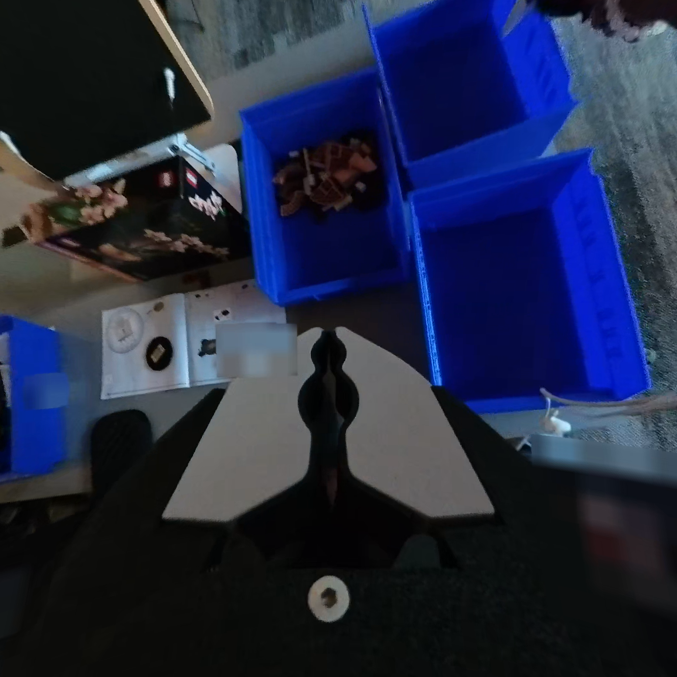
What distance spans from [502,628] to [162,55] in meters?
0.575

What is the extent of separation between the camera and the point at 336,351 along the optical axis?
117 mm

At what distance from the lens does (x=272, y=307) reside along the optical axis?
0.604 m

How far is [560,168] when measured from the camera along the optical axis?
0.447 meters

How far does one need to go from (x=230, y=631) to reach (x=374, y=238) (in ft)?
1.876

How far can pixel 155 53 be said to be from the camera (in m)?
0.421

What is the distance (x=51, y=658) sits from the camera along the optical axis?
0.146 feet

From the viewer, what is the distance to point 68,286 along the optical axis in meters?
0.735

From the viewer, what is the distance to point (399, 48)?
61.3cm

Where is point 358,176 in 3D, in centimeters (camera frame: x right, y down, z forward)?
(3.1, -25.9, 58.3)

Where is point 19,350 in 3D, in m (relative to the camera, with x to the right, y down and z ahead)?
(-0.579, 0.023, 0.621)

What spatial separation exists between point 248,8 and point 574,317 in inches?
77.59

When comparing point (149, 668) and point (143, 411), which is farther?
point (143, 411)

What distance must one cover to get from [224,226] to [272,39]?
151.6cm

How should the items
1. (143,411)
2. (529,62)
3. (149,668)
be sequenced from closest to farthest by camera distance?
(149,668)
(529,62)
(143,411)

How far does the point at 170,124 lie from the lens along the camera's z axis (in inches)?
19.34

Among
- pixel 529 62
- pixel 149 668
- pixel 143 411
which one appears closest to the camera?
pixel 149 668

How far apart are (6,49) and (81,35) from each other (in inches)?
3.52

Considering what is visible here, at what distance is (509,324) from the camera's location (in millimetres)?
507

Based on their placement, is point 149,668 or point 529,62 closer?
point 149,668

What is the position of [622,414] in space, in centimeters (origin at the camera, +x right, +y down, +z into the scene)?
(37.4, 10.2, 46.8)

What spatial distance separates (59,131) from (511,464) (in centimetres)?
66.2
